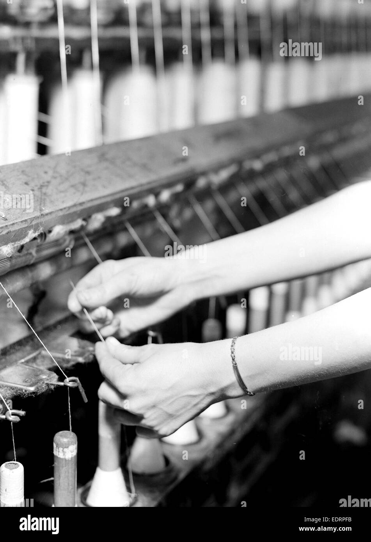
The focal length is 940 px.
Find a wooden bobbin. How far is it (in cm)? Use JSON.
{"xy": [108, 464], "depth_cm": 108.9}
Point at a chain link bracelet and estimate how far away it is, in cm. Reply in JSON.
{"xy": [236, 368], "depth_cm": 101.5}
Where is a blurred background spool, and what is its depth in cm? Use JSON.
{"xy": [21, 113], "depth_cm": 139.6}
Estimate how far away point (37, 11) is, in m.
1.602
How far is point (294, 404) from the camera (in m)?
1.529
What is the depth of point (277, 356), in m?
1.004
